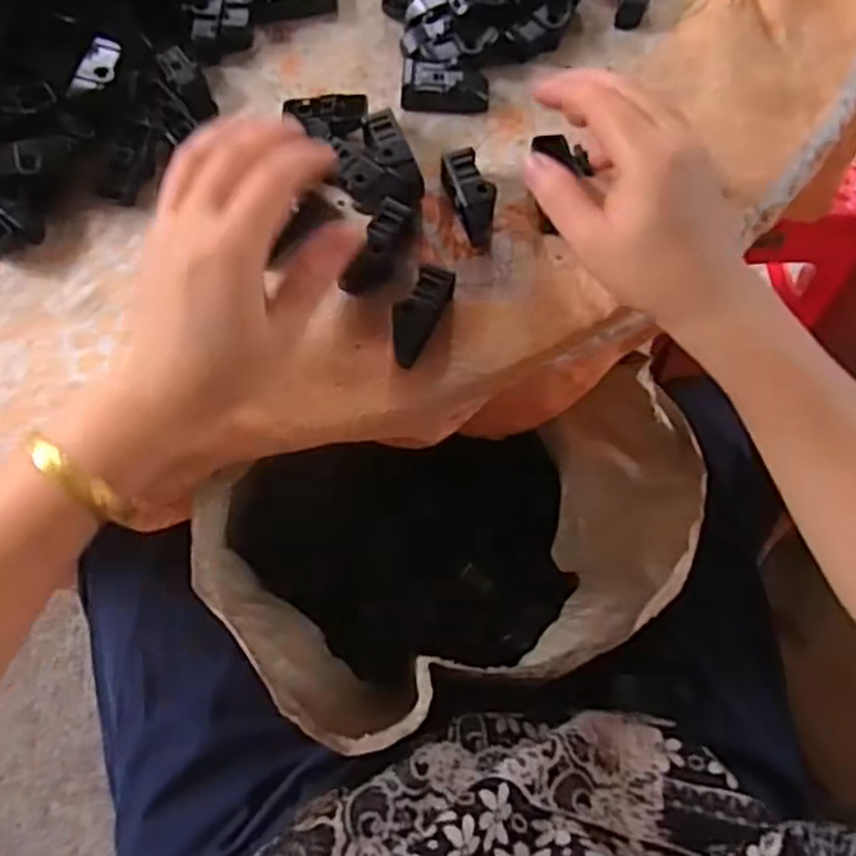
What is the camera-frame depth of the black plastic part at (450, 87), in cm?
41.6
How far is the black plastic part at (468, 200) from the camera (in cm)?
38.1
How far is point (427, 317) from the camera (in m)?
0.348
